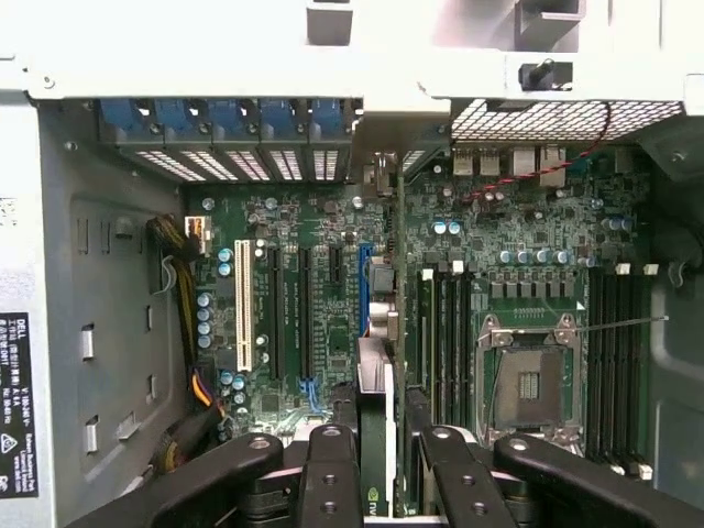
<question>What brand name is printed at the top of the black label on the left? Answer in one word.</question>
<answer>Dell</answer>
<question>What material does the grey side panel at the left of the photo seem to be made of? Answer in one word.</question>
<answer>Metal</answer>
<question>Can you see whether the spot at x=377, y=380 or the CPU socket at x=527, y=380 is farther from the camera?</question>
<answer>CPU socket</answer>
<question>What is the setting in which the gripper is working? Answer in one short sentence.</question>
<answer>It is working inside an open desktop computer.</answer>
<question>I'm wondering how far the CPU socket at x=527, y=380 is from the spot at x=377, y=380. (Unit: mm) Leave out the unit.</question>
<answer>211</answer>
<question>What's the range from the camera to the spot at pixel x=649, y=414? (Unit: mm) Leave out the unit.</question>
<answer>314</answer>
